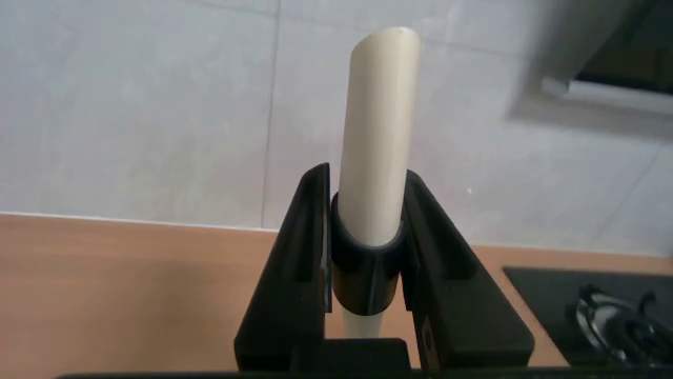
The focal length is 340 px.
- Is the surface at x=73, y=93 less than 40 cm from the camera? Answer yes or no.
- No.
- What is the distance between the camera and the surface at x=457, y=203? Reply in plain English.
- Seen from the camera, the surface at x=457, y=203 lies at a depth of 73.7 cm.
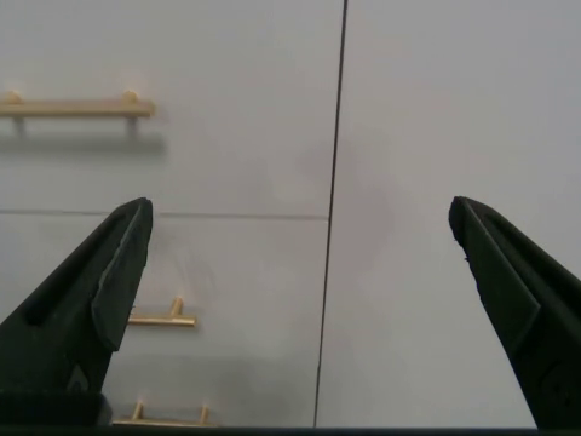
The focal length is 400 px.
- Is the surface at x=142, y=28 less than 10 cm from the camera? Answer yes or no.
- No.
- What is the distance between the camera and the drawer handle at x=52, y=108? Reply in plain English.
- Seen from the camera, the drawer handle at x=52, y=108 lies at a depth of 25.2 cm.
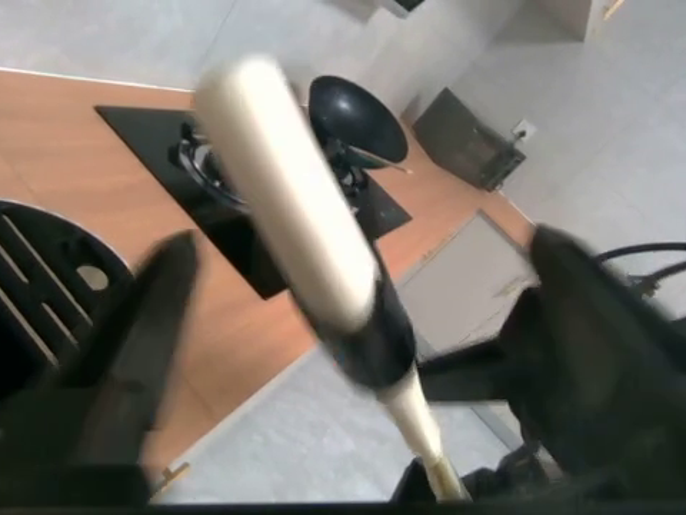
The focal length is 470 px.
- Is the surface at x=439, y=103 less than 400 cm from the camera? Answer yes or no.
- Yes.
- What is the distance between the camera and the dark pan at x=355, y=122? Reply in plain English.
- Seen from the camera, the dark pan at x=355, y=122 lies at a depth of 113.1 cm.
